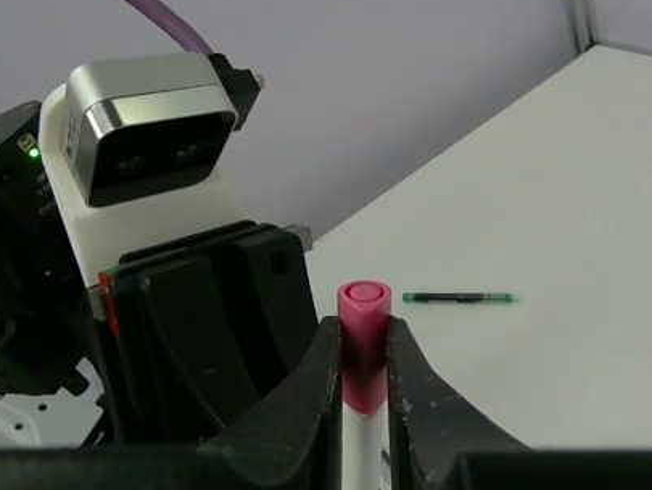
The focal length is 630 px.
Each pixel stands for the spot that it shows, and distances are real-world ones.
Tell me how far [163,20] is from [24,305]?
133 millimetres

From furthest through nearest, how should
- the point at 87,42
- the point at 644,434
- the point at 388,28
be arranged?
the point at 388,28 > the point at 87,42 > the point at 644,434

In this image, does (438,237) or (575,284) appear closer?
(575,284)

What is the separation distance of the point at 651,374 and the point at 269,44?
525 millimetres

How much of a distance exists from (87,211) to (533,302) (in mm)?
462

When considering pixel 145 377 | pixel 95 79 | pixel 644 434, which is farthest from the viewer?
pixel 644 434

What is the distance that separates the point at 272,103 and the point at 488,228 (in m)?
0.29

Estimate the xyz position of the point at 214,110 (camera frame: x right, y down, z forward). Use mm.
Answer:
(-31, -38, 180)

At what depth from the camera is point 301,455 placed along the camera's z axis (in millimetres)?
75

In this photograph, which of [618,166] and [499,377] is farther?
[618,166]

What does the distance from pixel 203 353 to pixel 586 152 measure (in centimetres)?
63.2

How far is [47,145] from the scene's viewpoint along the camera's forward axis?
197 mm

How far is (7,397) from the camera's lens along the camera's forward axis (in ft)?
1.40

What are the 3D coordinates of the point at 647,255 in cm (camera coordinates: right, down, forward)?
(29.6, 1.0, 55.7)

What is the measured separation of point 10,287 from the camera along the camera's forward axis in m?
0.26

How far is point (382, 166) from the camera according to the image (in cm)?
86.4

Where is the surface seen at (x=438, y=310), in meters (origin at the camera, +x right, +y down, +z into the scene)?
(0.112, 0.064, 0.615)

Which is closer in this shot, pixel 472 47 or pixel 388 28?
pixel 388 28

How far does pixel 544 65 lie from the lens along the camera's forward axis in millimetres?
916

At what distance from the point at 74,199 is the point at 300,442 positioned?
0.474 ft

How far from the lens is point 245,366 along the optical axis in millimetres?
194

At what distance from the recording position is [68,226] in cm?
20.0

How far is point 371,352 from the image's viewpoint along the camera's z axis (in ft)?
0.47
